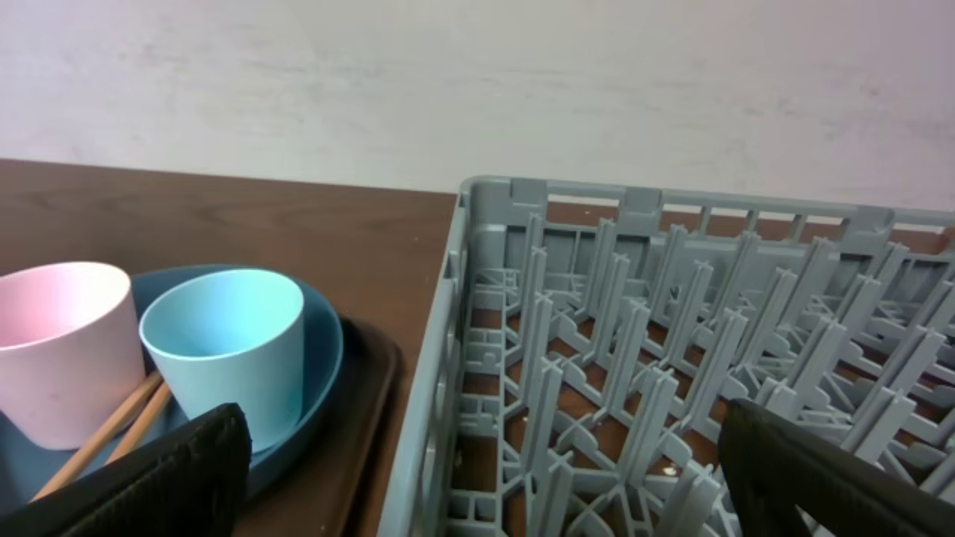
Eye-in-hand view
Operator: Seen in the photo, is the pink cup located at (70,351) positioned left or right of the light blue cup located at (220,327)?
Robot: Left.
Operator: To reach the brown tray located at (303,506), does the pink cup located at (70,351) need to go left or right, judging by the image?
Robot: Right.
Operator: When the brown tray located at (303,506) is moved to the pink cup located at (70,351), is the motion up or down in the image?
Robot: Up.
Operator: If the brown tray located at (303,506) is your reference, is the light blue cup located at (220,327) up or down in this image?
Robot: Up.
